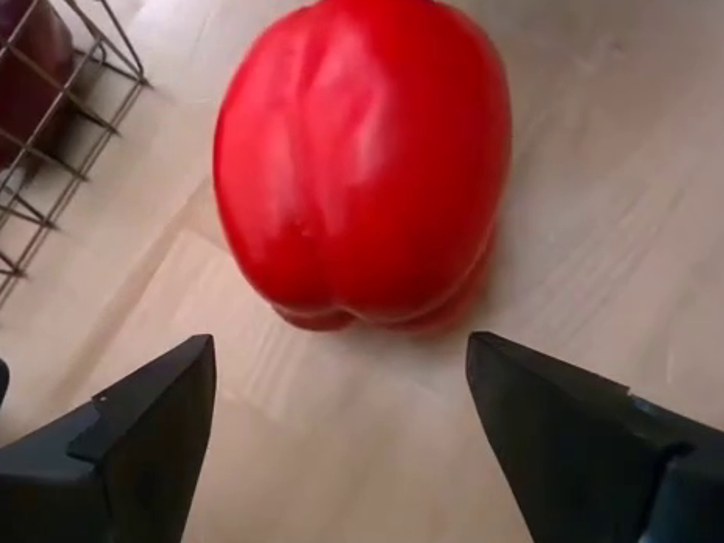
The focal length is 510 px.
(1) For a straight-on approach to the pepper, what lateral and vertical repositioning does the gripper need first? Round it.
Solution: 0.01 meters to the right and 0.04 meters up
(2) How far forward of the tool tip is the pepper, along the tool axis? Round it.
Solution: 0.01 meters
